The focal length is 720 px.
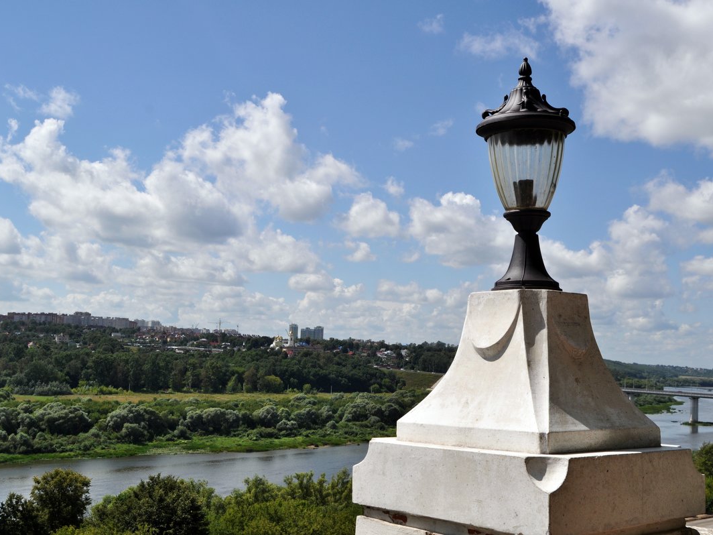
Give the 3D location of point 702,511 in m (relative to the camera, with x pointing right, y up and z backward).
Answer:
(1.05, -0.74, -2.17)

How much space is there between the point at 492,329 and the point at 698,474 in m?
0.78

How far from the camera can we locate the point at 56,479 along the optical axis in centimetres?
2361

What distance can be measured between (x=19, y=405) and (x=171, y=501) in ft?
108

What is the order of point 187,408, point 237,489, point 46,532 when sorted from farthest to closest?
point 187,408
point 237,489
point 46,532

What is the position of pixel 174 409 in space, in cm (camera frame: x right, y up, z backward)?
(-1384, -1084, -5480)

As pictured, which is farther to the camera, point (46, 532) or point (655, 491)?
point (46, 532)

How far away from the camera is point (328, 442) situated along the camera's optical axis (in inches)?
2046

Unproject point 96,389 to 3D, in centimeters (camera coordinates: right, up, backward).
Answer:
(-2327, -1091, -6466)

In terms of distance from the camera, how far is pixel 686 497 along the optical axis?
2113 mm

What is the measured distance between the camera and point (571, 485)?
5.84 ft

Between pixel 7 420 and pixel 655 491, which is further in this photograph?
pixel 7 420

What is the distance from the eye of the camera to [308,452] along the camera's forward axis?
158 feet

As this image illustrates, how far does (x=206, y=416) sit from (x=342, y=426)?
10714 mm

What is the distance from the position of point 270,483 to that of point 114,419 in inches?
875

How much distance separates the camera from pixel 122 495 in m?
24.6

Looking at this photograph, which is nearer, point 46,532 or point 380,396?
point 46,532

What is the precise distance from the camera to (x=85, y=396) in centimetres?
6041

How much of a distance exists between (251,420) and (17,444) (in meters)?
17.5

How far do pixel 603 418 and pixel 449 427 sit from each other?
0.44 meters

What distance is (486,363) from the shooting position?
2.13m

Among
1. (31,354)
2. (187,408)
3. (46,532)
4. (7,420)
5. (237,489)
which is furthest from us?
(31,354)

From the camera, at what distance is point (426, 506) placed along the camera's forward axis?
6.59 ft
